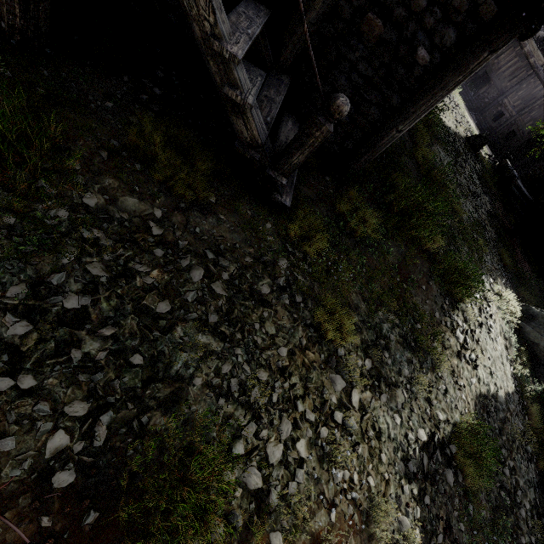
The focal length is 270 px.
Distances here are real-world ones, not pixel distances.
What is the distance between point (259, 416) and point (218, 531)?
103cm

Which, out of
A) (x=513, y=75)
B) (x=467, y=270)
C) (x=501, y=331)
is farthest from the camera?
(x=513, y=75)

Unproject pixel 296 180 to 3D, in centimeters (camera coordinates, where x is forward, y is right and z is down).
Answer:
(549, 49, -184)

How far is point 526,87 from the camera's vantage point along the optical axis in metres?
24.7

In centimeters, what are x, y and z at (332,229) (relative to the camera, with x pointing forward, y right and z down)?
(550, 123, -85)

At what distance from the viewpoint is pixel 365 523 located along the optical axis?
3396 mm

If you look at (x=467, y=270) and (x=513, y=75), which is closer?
(x=467, y=270)

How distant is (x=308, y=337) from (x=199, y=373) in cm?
173

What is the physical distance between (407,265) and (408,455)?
3.68 m

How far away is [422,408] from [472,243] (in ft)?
22.8

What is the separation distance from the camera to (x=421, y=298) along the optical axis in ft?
19.8

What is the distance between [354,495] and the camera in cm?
327

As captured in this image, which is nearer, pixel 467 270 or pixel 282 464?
pixel 282 464

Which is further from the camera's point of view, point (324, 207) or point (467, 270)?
point (467, 270)

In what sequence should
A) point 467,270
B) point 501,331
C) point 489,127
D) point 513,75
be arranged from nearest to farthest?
point 467,270 → point 501,331 → point 513,75 → point 489,127

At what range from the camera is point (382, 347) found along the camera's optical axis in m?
5.00

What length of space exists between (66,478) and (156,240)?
229cm

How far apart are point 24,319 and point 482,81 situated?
46186 mm

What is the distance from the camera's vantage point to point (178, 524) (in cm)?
213

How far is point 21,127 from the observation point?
2.57 m

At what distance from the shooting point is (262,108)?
4.29 meters

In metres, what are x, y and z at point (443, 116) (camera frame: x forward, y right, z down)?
(13.41, 8.44, -7.69)

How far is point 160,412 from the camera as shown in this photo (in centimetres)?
259
